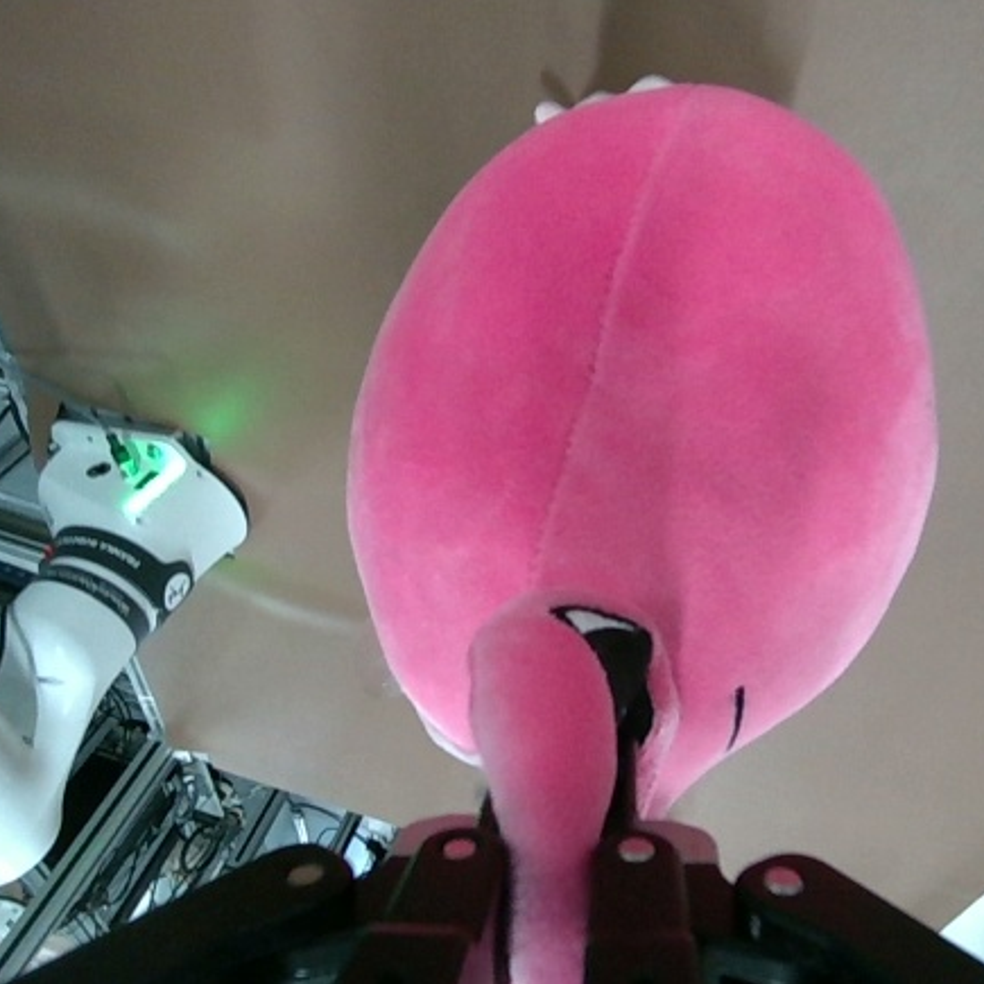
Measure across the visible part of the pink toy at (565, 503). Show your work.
True size ≈ 12.7 cm
Opposite edges: (370, 354), (818, 696)
Size in pixels = √((818 − 370)² + (696 − 354)²) = 564 px
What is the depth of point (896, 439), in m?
0.19
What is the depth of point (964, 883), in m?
1.09
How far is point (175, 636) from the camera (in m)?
1.12
